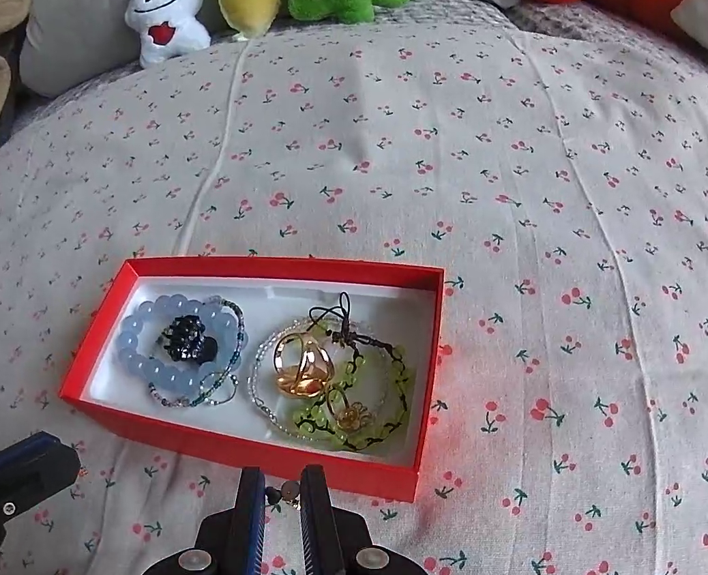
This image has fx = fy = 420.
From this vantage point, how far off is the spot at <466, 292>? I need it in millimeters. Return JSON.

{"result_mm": 238}

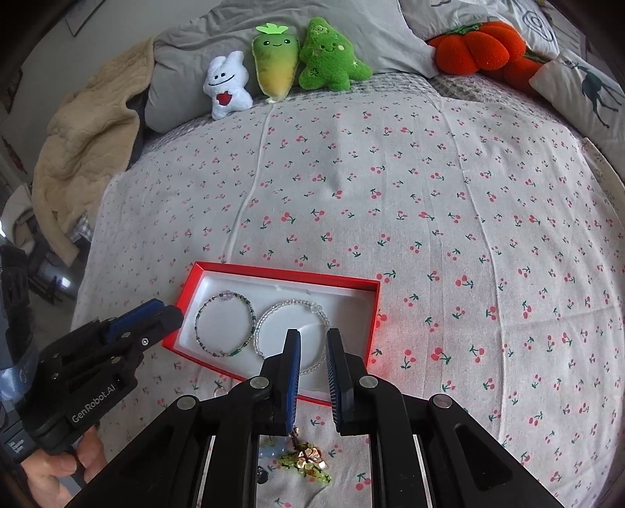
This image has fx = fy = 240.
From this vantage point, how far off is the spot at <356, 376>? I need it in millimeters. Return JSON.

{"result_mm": 82}

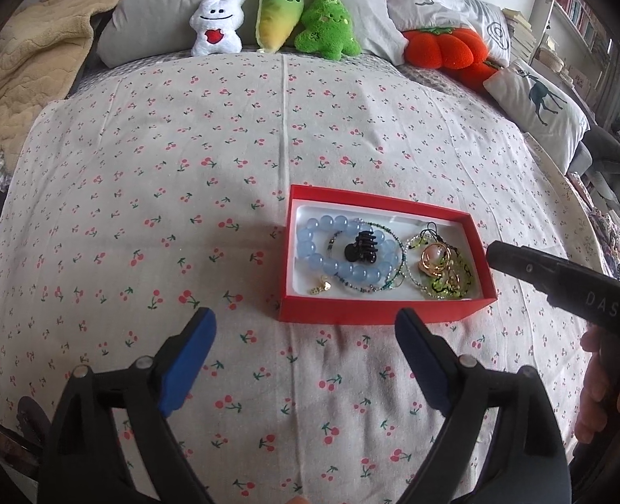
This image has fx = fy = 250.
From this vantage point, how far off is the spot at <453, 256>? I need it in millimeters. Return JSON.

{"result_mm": 200}

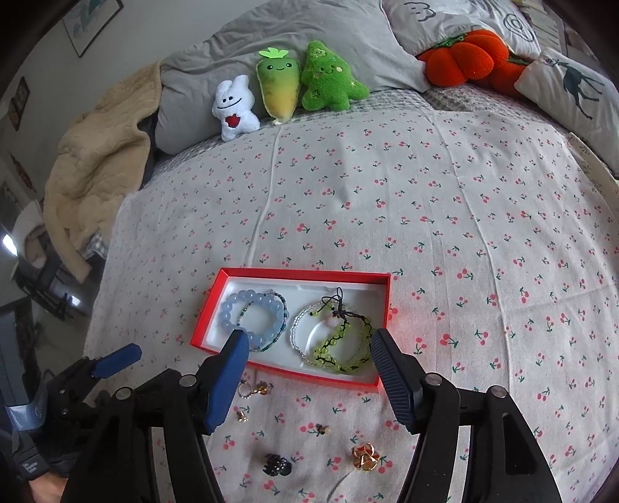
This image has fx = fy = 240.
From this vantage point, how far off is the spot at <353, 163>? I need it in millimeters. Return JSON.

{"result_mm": 328}

